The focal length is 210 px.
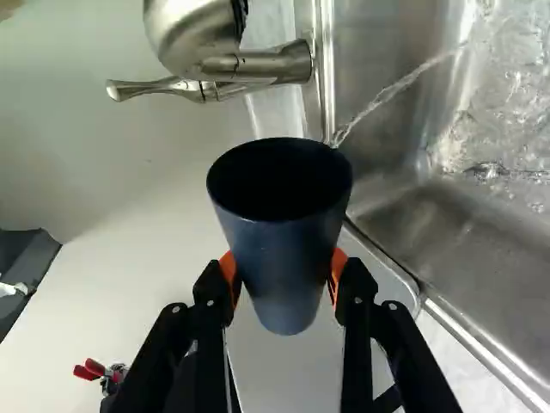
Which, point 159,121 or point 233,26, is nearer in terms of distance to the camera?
point 233,26

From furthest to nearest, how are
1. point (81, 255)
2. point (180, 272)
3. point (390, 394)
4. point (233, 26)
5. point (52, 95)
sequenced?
point (180, 272), point (81, 255), point (390, 394), point (52, 95), point (233, 26)

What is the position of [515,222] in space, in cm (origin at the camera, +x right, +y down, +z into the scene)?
(36.4, 1.0, 31.0)

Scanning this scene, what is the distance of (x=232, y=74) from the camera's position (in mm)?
224

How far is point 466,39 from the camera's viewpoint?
286mm

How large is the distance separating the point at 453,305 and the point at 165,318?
0.326m

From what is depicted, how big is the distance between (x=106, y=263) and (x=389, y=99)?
25.50 inches

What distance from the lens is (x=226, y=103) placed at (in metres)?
0.389

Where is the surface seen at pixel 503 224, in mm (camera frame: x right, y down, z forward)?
(352, 14, 318)

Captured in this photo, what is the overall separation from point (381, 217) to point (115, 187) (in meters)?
0.510

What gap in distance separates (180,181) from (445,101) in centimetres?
51.2

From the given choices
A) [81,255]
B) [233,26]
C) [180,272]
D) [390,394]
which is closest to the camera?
[233,26]

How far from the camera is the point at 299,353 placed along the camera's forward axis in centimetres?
43.9

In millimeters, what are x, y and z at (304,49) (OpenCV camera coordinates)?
(30, -231, 281)

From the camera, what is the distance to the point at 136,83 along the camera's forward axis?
0.240 m

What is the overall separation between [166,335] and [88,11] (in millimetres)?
428

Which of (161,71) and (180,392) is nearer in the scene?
(161,71)

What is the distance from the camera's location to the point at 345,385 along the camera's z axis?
84 mm

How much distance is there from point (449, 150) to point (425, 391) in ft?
1.392

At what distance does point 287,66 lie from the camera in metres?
0.281

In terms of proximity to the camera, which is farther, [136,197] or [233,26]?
[136,197]

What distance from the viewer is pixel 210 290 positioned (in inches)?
5.04

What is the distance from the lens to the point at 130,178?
38.3 cm
